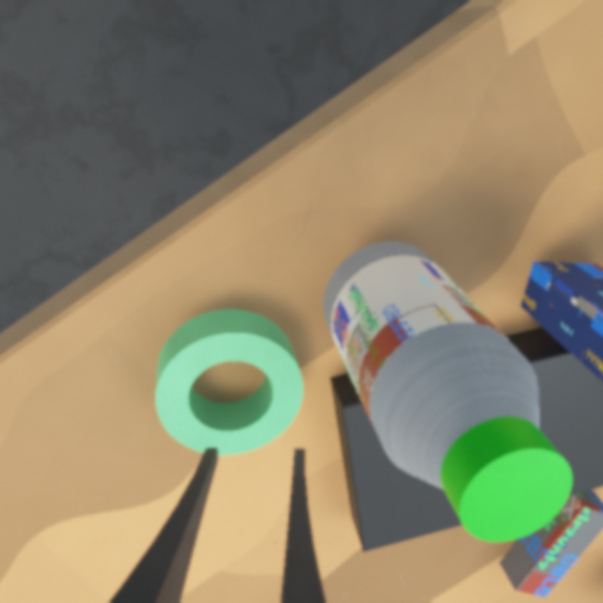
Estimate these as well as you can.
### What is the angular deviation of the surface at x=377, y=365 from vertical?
~1°.

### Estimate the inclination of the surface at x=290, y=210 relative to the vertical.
~90°.

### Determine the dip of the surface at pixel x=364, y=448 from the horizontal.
~0°.

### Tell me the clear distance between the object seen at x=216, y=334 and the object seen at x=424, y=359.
~17 mm.

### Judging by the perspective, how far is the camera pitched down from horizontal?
~62°.

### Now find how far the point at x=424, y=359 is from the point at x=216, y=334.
~84 mm.

